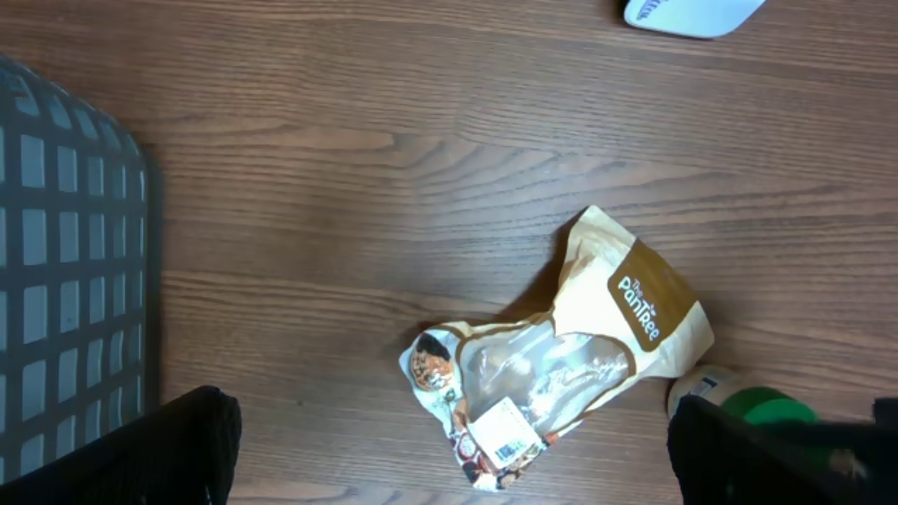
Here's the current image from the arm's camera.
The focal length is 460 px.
(1) What tool-frame translation puts the tip on the grey basket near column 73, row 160?
A. 195 millimeters left, 13 millimeters up, 160 millimeters forward
B. 195 millimeters right, 13 millimeters up, 160 millimeters forward
Solution: A
